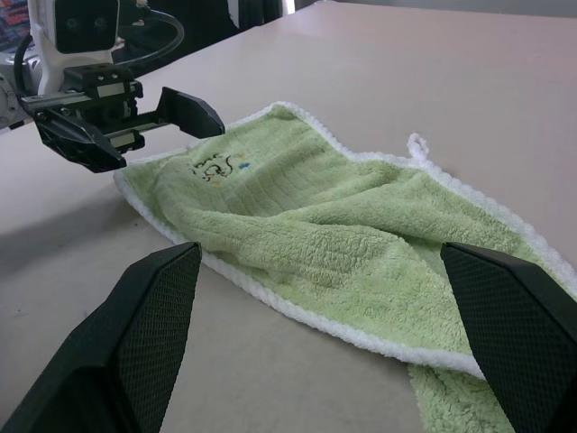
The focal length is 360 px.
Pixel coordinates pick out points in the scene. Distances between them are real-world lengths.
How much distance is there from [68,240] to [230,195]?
0.152 metres

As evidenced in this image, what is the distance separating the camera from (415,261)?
224 mm

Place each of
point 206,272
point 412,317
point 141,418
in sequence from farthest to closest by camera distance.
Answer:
1. point 206,272
2. point 412,317
3. point 141,418

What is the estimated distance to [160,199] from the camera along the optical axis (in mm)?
317

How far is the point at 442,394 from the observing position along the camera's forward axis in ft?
0.563

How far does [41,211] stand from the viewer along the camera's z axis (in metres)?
0.362

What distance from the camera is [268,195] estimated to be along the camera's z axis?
0.305m

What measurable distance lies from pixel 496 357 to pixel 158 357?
7.1cm

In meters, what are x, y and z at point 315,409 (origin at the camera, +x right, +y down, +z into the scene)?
(0.016, 0.099, 0.181)

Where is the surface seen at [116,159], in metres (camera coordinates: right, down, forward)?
(-0.106, -0.036, 0.223)

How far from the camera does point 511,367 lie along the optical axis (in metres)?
0.071

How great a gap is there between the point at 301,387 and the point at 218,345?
0.188 ft

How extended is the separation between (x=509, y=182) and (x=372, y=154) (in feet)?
0.370

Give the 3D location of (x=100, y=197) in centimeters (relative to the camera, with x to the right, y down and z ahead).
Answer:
(-18.7, -2.0, 36.0)

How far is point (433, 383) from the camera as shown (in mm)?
176

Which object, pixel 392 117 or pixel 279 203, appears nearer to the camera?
pixel 279 203

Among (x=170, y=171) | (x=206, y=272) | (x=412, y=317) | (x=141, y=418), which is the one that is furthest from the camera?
(x=170, y=171)

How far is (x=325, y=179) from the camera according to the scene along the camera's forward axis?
1.028ft

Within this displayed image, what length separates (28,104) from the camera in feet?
0.790

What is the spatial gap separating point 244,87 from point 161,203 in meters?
0.266

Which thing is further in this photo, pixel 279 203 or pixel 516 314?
pixel 279 203

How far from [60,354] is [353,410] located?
15.7cm

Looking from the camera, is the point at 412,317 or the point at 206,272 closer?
the point at 412,317
